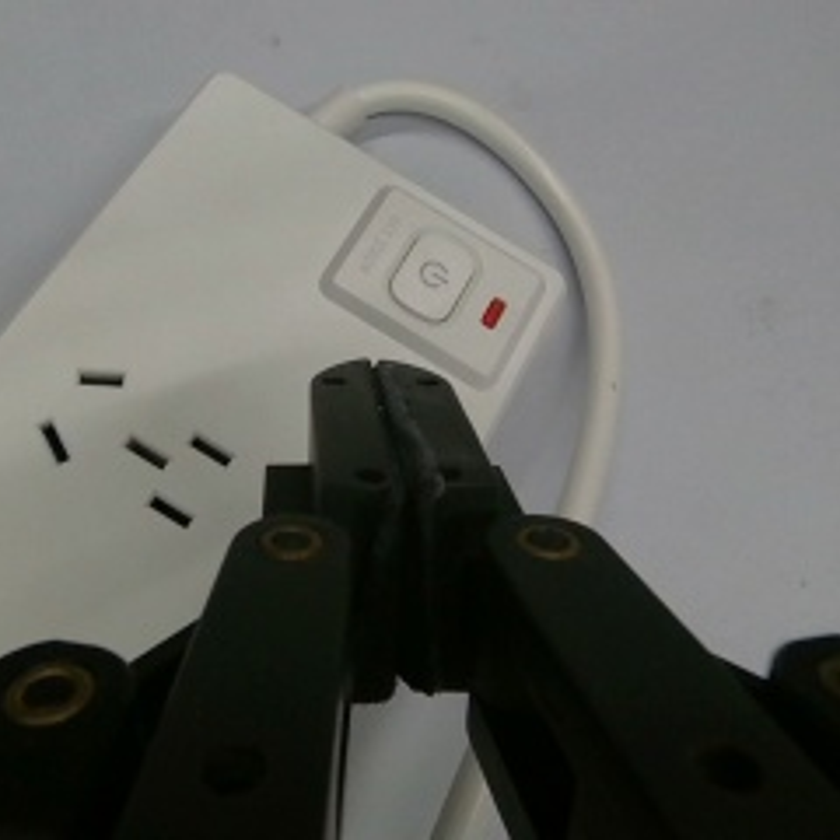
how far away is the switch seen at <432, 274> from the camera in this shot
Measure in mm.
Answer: Roughly 147 millimeters.
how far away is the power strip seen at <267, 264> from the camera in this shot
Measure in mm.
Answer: Roughly 145 millimeters.
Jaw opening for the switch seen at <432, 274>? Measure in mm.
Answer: 12 millimeters
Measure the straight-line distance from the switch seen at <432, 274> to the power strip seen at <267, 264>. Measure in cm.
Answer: I get 3.2 centimeters.
